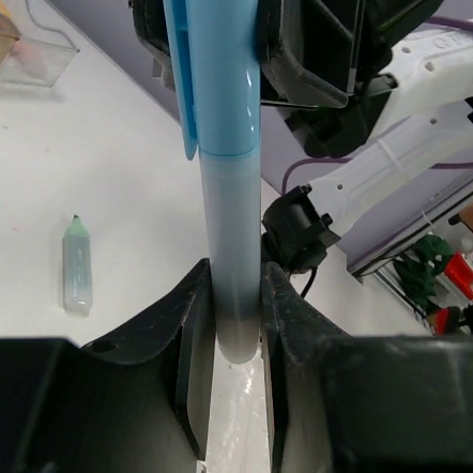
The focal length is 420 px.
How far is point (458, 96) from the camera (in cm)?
36.2
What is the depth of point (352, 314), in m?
0.74
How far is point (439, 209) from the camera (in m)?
0.78
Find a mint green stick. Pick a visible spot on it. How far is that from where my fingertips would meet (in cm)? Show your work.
Where the fingertips would meet: pixel (239, 268), depth ≈ 14.9 cm
Mint green stick: pixel (77, 286), depth ≈ 36.2 cm
Forward = object depth - fingertip depth = 36.2 - 14.9 = 21.3 cm
Right of the fingertips ≈ -14.9 cm
Down from the fingertips ≈ 3.9 cm
Total distance = √(forward² + right² + down²) = √(21.3² + (-14.9)² + 3.9²) = 26.3 cm
